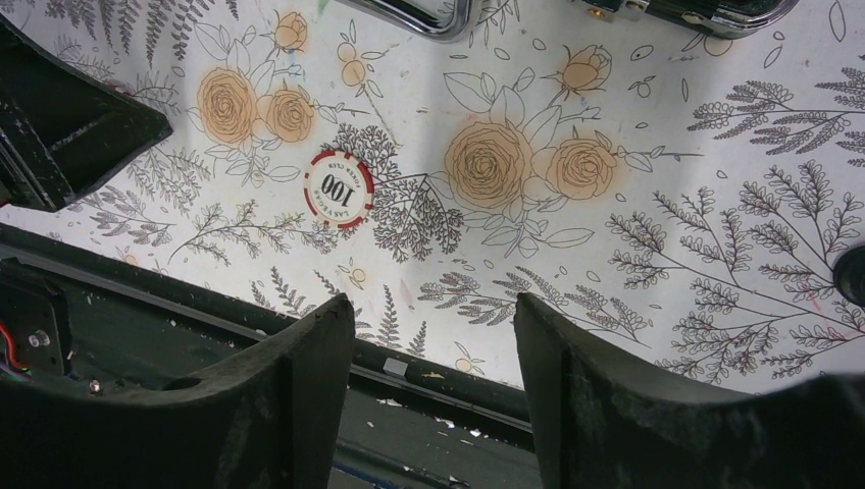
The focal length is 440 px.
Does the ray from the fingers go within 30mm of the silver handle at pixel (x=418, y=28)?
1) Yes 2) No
2)

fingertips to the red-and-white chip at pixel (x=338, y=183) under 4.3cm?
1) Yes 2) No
2)

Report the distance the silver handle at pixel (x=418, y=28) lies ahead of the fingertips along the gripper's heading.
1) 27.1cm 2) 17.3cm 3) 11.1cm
3)

